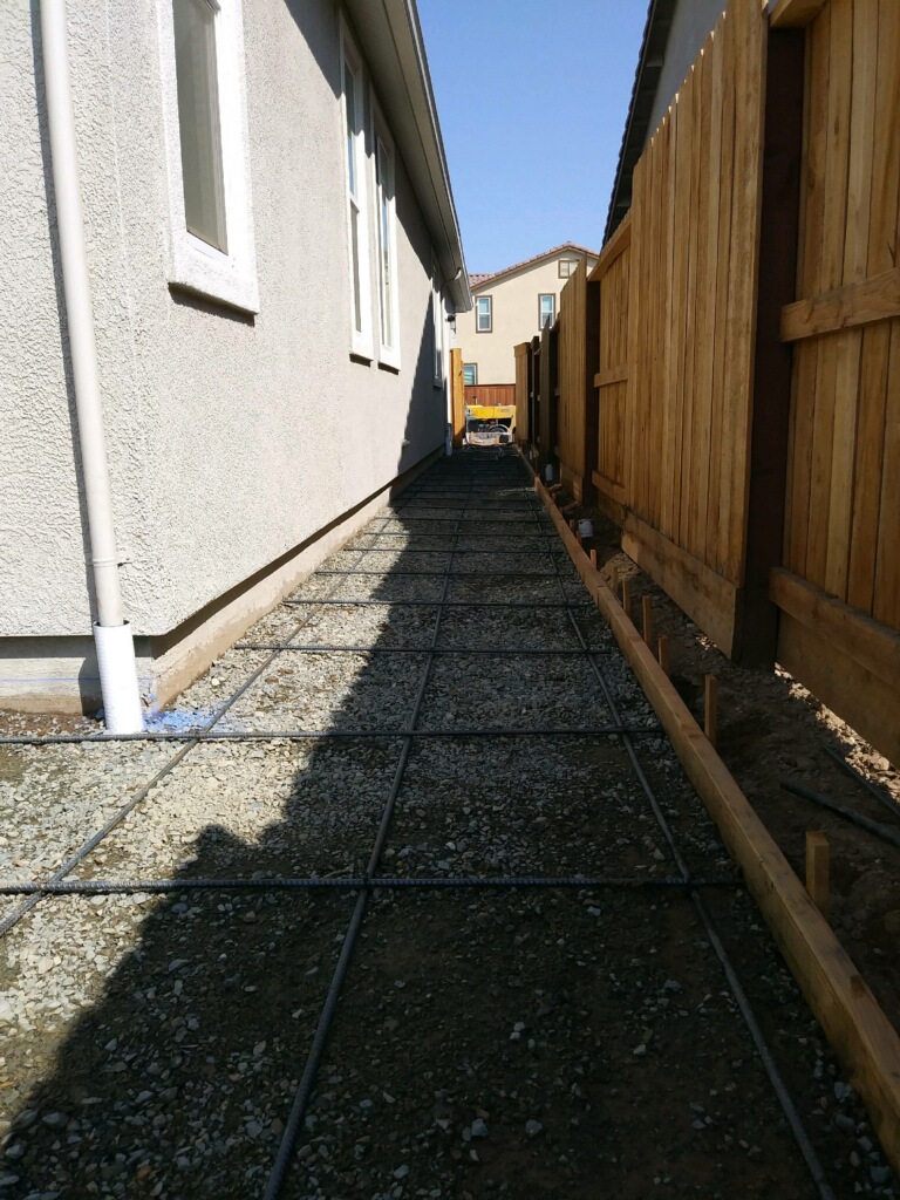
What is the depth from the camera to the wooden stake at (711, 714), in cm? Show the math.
Opposite edges: (711, 674), (710, 742)
Real size parallel to the image plane ≈ 22.2 cm
Size in pixels = √((711 − 710)² + (742 − 674)²) = 68 px
Focal length ≈ 870 px
Distance from the camera = focal length × real size ÷ size in pixels = 870 × 22.2 ÷ 68 = 284.0 cm
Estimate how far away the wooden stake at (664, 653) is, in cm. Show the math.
Opposite edges: (665, 636), (666, 674)
Real size parallel to the image plane ≈ 15.5 cm
Size in pixels = √((666 − 665)² + (674 − 636)²) = 38 px
Distance from the camera = focal length × real size ÷ size in pixels = 870 × 15.5 ÷ 38 = 354.9 cm
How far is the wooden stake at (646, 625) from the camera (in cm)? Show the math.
Opposite edges: (646, 595), (648, 647)
Real size parallel to the image plane ≈ 23.4 cm
Size in pixels = √((648 − 646)² + (647 − 595)²) = 52 px
Distance from the camera = focal length × real size ÷ size in pixels = 870 × 23.4 ÷ 52 = 391.5 cm
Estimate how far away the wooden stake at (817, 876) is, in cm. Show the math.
Opposite edges: (820, 831), (820, 911)
Real size parallel to the image plane ≈ 17.0 cm
Size in pixels = 911 − 831 = 80 px
Distance from the camera = focal length × real size ÷ size in pixels = 870 × 17.0 ÷ 80 = 184.9 cm
